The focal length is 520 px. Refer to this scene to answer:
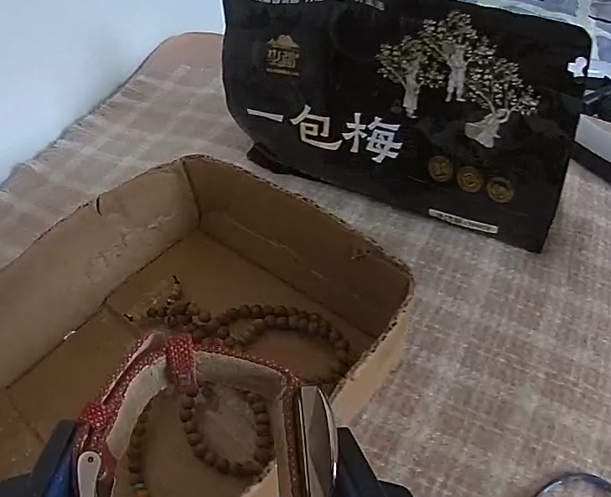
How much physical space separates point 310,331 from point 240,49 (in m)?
0.196

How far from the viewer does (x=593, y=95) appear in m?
0.447

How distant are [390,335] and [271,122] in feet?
0.650

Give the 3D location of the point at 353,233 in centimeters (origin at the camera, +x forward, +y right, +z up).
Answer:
(23.8, 2.2, 0.7)

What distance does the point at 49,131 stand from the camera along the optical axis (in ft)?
1.455

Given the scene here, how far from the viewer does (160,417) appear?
0.774 ft

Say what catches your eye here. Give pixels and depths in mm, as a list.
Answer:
- box (387, 337): 200 mm
- watch (316, 454): 97 mm

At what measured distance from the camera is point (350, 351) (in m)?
0.258

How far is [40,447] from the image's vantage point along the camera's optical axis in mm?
224

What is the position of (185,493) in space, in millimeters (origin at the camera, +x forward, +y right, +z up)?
(210, -51, -110)

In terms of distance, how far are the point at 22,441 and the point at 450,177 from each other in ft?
0.943

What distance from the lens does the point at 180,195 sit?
307 mm

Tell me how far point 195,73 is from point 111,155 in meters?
0.145

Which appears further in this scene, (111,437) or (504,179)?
(504,179)

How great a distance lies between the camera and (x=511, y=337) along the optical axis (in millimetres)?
269

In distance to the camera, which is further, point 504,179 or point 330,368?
point 504,179

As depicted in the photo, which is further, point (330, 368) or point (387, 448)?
point (330, 368)

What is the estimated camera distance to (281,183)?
37.5 cm
